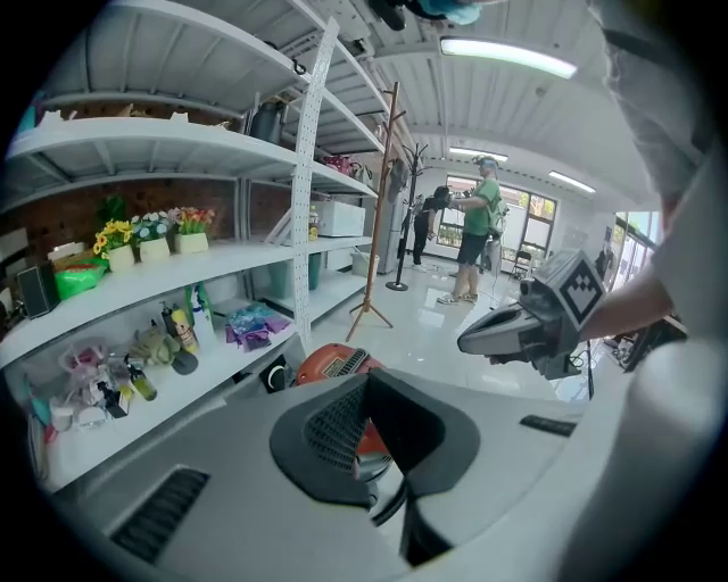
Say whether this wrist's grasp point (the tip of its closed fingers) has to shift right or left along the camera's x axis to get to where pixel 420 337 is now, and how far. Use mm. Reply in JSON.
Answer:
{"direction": "right", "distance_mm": 397}

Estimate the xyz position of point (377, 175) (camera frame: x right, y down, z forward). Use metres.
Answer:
(0.147, -1.643, 2.149)

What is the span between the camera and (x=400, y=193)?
2.217 meters

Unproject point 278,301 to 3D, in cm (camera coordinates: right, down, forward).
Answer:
(-61.2, 7.1, 110.7)

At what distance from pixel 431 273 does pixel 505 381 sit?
2.496 meters

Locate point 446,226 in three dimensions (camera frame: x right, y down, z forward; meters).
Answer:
(2.440, -1.989, 4.788)

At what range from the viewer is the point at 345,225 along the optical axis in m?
1.245

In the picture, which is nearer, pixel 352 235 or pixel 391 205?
pixel 352 235

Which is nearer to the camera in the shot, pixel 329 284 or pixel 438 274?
pixel 329 284

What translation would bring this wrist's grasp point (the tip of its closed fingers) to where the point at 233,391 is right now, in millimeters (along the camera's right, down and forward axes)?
(-300, 167, 179)

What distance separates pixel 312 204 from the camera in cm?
113.6

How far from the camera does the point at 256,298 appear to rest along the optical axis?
3.984 ft

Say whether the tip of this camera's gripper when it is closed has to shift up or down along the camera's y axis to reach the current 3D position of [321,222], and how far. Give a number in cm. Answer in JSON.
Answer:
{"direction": "up", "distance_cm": 54.5}

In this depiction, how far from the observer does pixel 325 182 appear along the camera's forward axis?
1.121 m

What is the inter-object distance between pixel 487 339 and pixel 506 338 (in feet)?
0.077

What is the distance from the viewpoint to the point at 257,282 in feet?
3.974

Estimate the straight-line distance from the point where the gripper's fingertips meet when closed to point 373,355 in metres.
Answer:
0.974

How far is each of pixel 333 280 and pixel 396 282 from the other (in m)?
0.855

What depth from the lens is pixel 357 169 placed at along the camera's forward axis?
47.66 inches

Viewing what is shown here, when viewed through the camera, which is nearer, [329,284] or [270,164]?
[270,164]

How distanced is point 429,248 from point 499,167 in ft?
10.490

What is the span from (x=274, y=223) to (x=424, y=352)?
1531 mm

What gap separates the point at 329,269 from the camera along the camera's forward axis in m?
1.946

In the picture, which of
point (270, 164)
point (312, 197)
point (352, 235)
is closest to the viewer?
point (270, 164)

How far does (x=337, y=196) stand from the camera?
1802 millimetres

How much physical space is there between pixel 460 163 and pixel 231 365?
610.8cm

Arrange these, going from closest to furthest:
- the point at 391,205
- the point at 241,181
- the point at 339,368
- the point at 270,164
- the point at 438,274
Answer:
the point at 339,368 < the point at 270,164 < the point at 241,181 < the point at 391,205 < the point at 438,274
